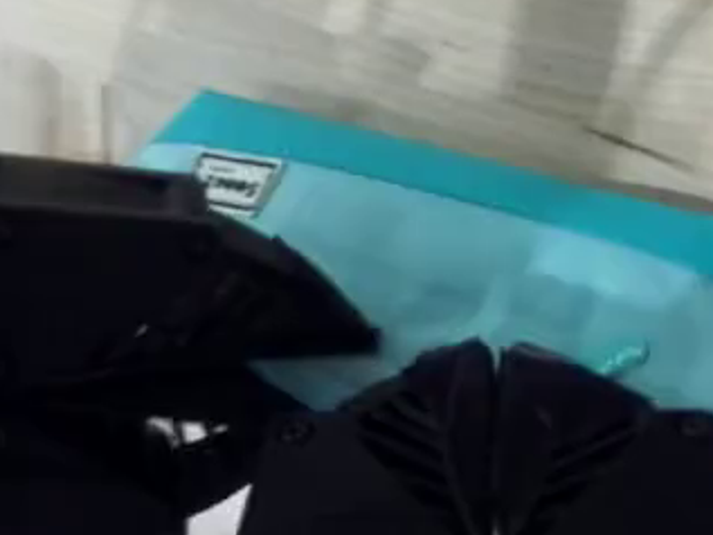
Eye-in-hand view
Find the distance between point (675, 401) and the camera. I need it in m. about 0.202 m
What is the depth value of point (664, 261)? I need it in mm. about 210 mm
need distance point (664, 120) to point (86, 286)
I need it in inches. about 6.4 in
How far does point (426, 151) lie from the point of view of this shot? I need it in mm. about 256 mm
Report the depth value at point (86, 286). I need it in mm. about 175 mm
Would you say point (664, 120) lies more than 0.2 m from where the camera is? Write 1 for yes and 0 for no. 1
